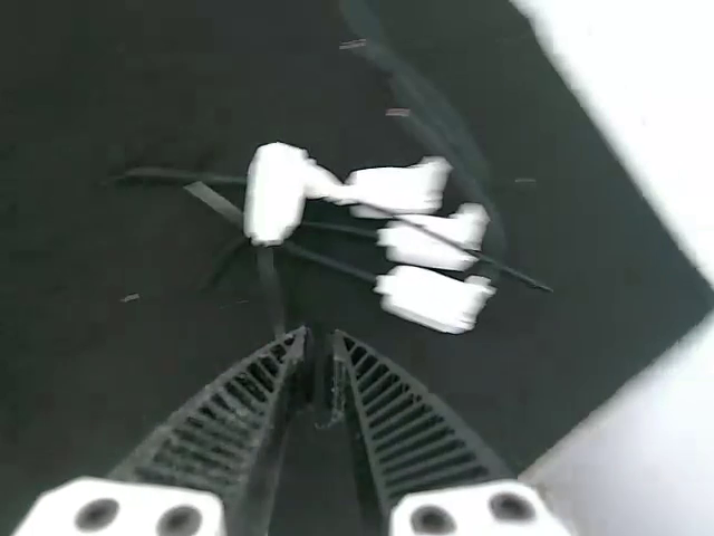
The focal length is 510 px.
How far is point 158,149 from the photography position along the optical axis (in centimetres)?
29.0

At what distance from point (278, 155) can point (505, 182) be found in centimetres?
18.7

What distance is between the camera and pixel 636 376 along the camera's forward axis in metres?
0.378

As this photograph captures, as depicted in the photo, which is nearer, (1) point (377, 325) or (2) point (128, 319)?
(2) point (128, 319)

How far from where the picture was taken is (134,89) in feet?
0.965

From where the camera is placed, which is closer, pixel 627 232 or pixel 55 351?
pixel 55 351

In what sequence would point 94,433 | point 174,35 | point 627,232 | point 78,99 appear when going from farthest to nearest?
point 627,232, point 174,35, point 78,99, point 94,433

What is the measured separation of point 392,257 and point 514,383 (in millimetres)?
118

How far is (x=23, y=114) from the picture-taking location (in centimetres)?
26.9

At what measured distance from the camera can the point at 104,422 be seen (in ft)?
0.801

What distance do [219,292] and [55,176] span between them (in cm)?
10.3

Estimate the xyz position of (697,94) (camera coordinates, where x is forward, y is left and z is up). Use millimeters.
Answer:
(486, -333, 160)

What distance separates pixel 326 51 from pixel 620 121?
27.7 centimetres

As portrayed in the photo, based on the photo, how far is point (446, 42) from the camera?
0.403m

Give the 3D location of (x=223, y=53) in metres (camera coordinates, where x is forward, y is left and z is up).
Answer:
(0.329, 0.082, 0.134)

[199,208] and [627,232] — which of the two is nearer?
[199,208]

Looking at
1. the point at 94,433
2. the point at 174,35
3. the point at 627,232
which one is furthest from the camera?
the point at 627,232

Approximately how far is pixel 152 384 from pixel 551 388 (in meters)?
0.256

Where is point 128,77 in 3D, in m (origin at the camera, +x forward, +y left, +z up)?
(0.295, 0.129, 0.106)

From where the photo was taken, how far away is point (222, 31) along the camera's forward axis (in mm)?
333

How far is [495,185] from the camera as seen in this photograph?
1.250 ft

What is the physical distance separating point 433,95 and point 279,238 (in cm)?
18.0

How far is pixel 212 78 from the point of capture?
1.048 ft
